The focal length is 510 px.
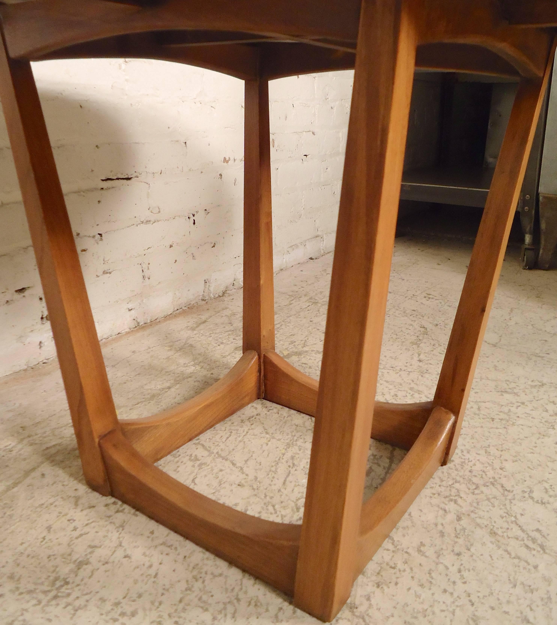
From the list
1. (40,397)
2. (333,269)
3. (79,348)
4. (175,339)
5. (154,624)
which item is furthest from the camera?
(175,339)

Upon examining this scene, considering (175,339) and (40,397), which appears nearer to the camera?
(40,397)

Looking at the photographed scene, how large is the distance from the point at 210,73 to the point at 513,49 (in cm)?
105

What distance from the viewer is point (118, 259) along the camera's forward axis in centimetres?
129

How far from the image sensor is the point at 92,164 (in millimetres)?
1189

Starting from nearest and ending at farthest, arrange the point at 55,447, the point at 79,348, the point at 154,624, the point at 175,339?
the point at 154,624
the point at 79,348
the point at 55,447
the point at 175,339

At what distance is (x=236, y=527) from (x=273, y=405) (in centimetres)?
40

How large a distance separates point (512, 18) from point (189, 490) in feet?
2.15

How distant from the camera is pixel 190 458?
2.78ft

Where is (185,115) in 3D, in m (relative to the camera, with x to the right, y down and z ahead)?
(-0.25, -0.53, 1.38)

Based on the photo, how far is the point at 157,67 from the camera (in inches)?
50.6

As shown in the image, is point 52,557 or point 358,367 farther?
point 52,557

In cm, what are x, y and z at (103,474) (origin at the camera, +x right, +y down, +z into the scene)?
(-25, 23, 74)

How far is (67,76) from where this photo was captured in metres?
1.11

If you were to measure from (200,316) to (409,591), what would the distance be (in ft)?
3.23

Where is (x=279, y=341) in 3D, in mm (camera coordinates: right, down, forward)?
(2, 74, 1291)

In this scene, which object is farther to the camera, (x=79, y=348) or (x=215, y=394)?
(x=215, y=394)

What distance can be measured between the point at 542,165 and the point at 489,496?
4.43 ft

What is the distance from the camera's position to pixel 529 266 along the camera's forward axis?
1896mm

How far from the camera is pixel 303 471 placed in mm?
812

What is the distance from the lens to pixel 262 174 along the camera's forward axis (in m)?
0.86

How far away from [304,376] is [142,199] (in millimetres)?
661

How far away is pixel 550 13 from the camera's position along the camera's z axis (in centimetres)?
50
